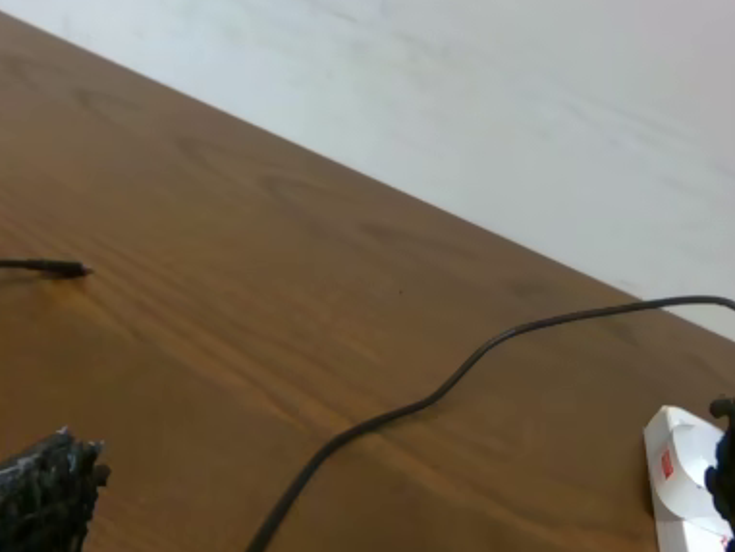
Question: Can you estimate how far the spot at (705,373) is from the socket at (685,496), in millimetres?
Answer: about 227 mm

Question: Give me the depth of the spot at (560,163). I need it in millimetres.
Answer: about 572 mm

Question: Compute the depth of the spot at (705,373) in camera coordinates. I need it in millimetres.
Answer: about 517 mm

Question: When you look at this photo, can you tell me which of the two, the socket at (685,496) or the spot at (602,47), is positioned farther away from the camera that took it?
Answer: the spot at (602,47)

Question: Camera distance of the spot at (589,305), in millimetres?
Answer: about 551 mm

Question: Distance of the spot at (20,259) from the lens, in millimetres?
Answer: about 375 mm

